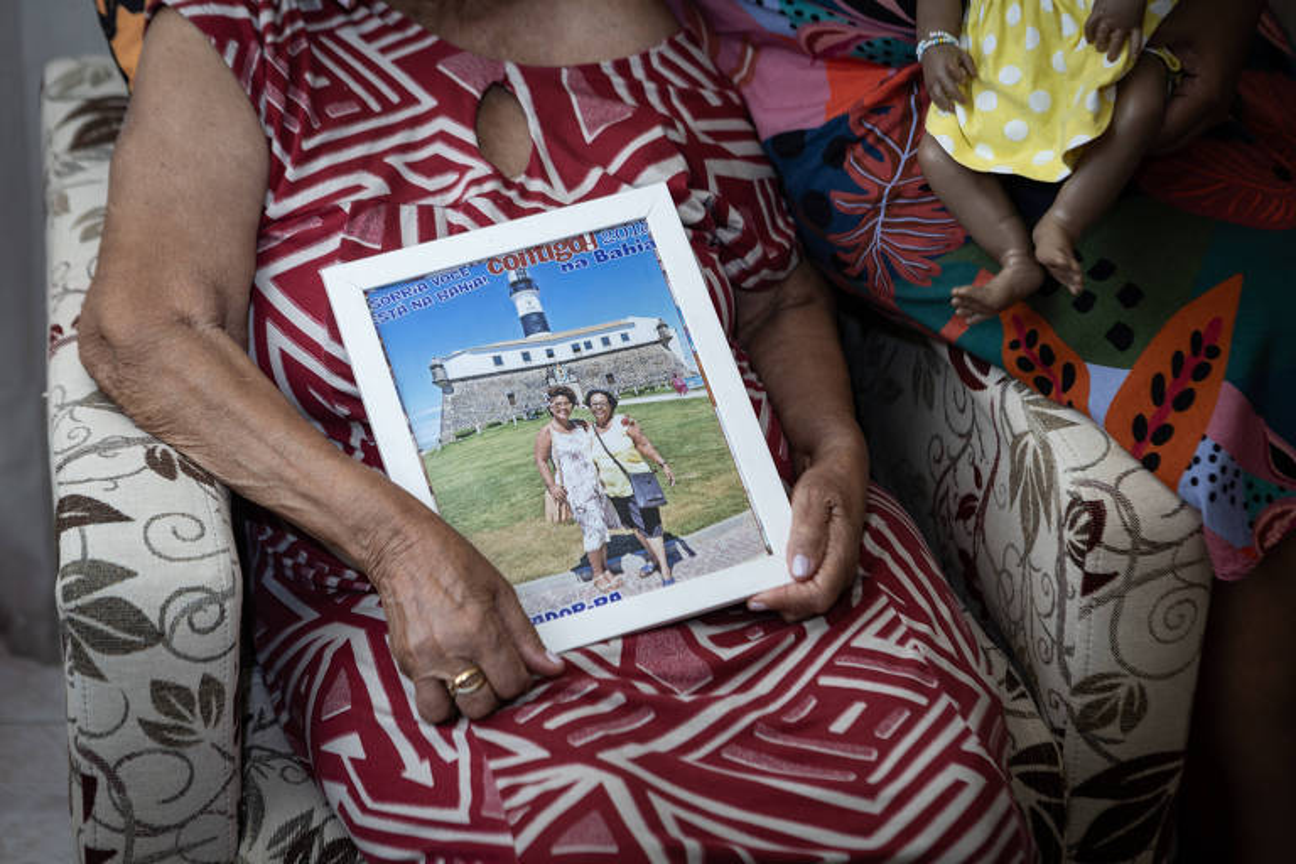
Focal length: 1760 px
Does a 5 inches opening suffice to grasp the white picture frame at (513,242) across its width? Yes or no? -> No.
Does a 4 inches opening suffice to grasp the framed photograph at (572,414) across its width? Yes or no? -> No.
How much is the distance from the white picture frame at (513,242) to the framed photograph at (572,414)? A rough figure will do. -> About 4 inches apart.
